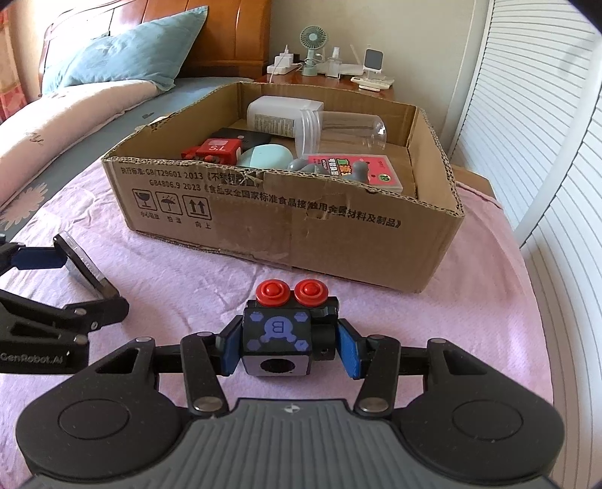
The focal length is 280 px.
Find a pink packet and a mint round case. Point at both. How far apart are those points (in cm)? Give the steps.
Pink packet: pixel (379, 169), depth ≈ 24.5 cm
Mint round case: pixel (263, 156), depth ≈ 22.8 cm
Difference across the image ≈ 10.6 cm
Depth difference = 24.5 - 22.8 = 1.7 cm
Distance = sqrt(difference across the image^2 + depth difference^2) = sqrt(10.6^2 + 1.7^2) = 10.7 cm
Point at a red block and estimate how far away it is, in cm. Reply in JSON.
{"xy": [218, 149], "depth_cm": 22.9}
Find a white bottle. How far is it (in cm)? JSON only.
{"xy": [282, 114], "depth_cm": 29.2}
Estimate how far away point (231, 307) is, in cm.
17.9
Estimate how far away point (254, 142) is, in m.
0.287
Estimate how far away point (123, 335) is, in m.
0.157
